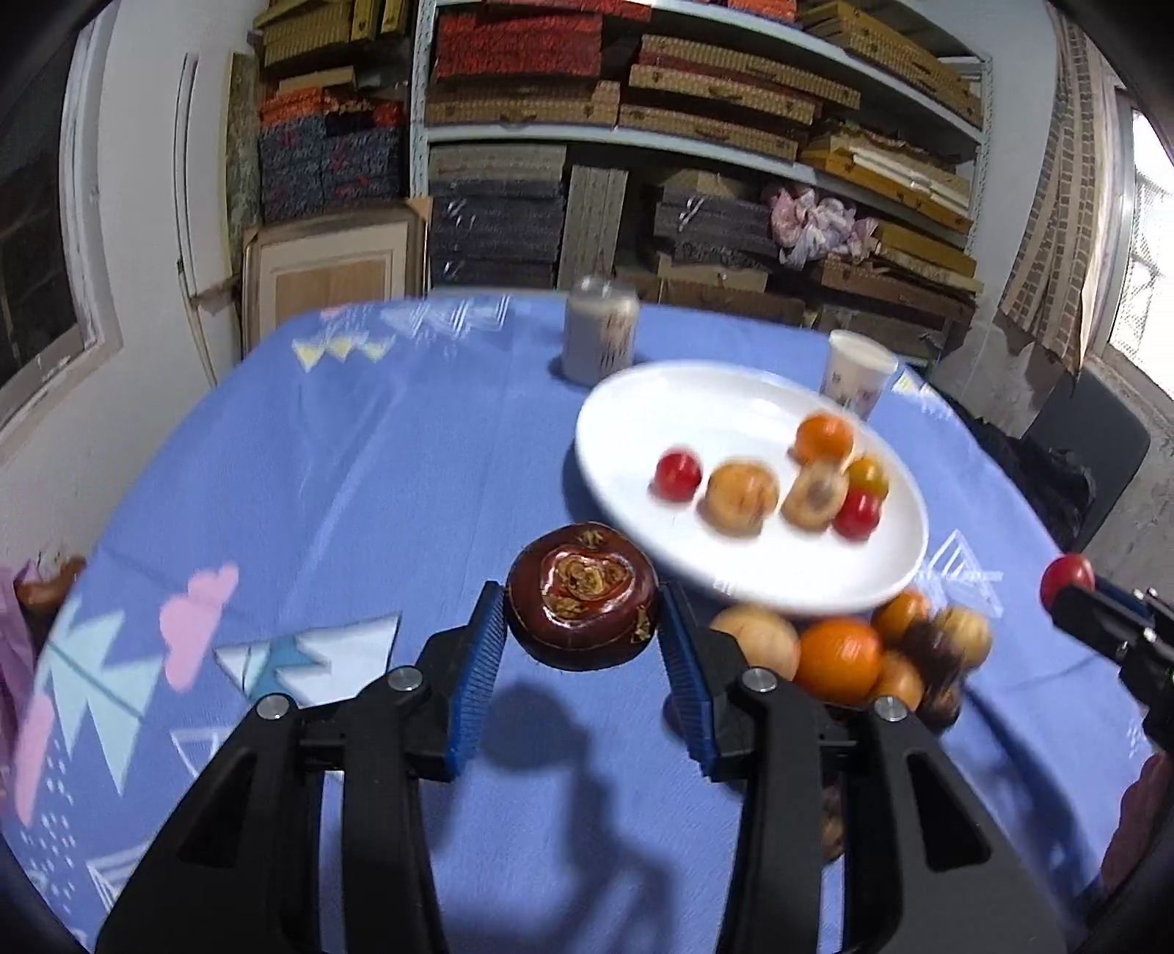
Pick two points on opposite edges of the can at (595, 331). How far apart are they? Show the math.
Actual size ≈ 6.2 cm
Endpoints: (564, 328), (635, 337)
Size in the image = √((635 - 564)² + (337 - 328)²) = 72 px
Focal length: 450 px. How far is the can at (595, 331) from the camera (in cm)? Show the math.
Distance = focal length × actual size / size in the image = 450 × 6.2 / 72 = 38.8 cm
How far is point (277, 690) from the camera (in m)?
0.164
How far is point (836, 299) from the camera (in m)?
1.159
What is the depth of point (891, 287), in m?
1.071
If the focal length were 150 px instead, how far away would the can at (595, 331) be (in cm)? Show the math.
Distance = focal length × actual size / size in the image = 150 × 6.2 / 72 = 12.9 cm
